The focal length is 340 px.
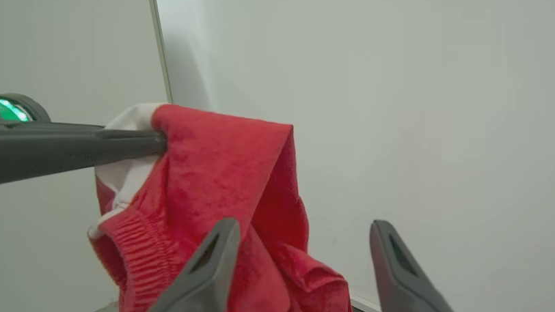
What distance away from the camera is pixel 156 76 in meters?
0.844

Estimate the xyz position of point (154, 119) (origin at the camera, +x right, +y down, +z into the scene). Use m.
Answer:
(-0.056, -0.016, 0.165)

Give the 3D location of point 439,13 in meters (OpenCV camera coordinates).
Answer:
(0.247, -0.219, 0.525)

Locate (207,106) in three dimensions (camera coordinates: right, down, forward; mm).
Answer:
(-214, -150, 1092)

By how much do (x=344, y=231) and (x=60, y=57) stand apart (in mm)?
692

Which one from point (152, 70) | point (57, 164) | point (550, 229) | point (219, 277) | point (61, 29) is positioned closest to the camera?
point (219, 277)

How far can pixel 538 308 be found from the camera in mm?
478

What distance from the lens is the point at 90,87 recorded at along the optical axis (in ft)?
2.493

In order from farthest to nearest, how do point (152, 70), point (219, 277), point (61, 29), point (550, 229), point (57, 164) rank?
1. point (152, 70)
2. point (61, 29)
3. point (550, 229)
4. point (57, 164)
5. point (219, 277)

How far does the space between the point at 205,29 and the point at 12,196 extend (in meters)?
0.623

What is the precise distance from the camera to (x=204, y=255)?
0.092 m

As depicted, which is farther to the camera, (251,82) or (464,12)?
(251,82)

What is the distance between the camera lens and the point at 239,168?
0.151 metres

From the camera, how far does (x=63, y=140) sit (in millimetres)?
141

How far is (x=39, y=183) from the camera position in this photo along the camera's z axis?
0.675 meters

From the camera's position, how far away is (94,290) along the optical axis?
0.762m

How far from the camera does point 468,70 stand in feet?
1.659

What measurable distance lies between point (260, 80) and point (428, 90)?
1.440 ft

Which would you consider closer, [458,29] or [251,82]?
[458,29]

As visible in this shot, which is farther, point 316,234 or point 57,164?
point 316,234

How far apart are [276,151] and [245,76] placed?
798 millimetres

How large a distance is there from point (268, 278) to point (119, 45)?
2.555ft

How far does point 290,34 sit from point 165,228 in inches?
27.20
